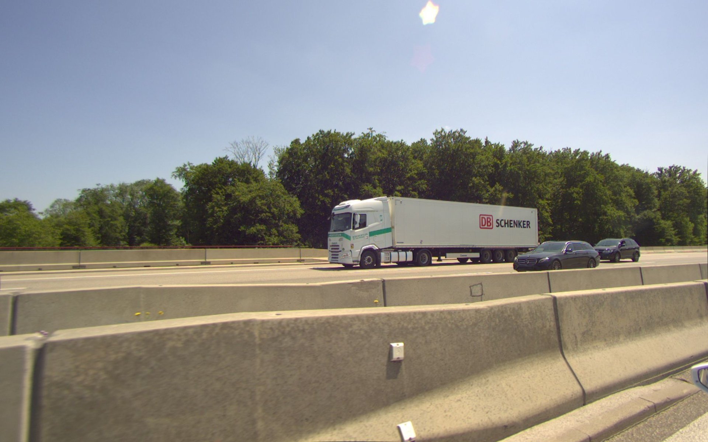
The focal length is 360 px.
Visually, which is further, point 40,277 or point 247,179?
point 247,179

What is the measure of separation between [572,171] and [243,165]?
2699 inches

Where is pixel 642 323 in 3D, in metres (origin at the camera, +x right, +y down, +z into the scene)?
(3.21, 1.07, 4.07)

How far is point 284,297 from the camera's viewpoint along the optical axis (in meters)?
3.94

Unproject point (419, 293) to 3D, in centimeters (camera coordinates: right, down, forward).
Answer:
(85, 90, 490)

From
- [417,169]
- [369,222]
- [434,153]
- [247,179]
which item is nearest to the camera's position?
[369,222]

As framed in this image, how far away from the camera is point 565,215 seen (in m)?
77.9

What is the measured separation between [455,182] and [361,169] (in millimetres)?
19009

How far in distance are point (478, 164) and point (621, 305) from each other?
224 feet

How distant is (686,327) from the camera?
4621 mm

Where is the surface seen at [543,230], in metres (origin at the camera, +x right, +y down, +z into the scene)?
(14.65, 0.53, 28.47)

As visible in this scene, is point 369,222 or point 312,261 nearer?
point 369,222

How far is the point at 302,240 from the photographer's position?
57.7 meters

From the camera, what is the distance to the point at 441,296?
202 inches

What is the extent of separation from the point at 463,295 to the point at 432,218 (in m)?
17.6

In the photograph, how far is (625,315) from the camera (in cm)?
387

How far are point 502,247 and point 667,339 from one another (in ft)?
74.8

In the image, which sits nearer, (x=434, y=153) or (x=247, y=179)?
(x=247, y=179)

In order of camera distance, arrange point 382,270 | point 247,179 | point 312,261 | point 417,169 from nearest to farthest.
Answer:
point 382,270, point 312,261, point 247,179, point 417,169

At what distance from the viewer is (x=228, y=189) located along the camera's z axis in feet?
160

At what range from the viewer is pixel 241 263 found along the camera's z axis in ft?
74.0

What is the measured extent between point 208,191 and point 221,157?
6.55 metres

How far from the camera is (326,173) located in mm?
59319
